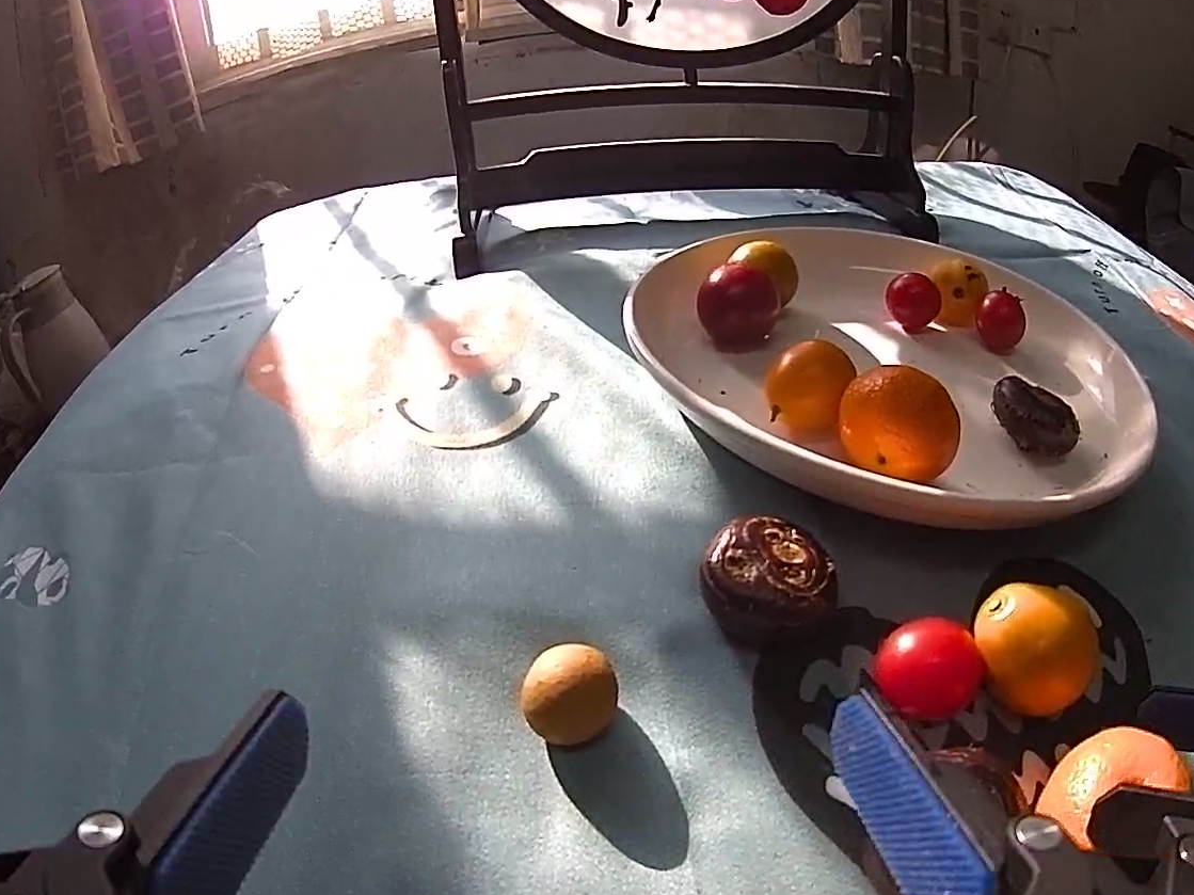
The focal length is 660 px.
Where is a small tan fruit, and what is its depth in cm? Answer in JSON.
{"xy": [569, 692], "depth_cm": 16.1}
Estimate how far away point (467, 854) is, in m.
0.146
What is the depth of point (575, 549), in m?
0.222
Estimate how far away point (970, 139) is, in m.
0.904
